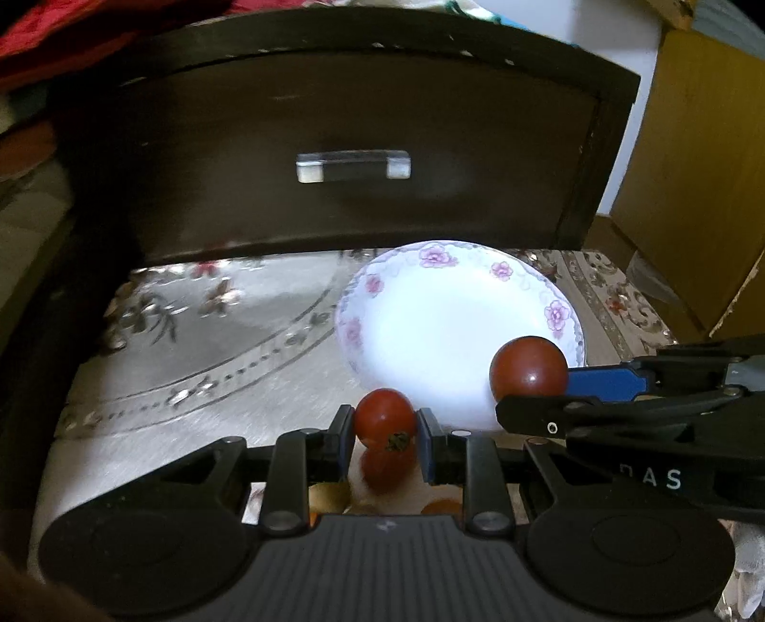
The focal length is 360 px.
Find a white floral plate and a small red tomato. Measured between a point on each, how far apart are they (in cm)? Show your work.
White floral plate: at (423, 318), depth: about 27.3 cm
Small red tomato: at (383, 419), depth: about 13.2 cm
Difference across the image: about 5.3 cm
Depth difference = 27.3 - 13.2 = 14.1 cm
Distance = sqrt(difference across the image^2 + depth difference^2) = sqrt(5.3^2 + 14.1^2) = 15.1 cm
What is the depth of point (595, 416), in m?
0.099
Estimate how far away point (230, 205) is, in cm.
27.9
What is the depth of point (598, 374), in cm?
14.3
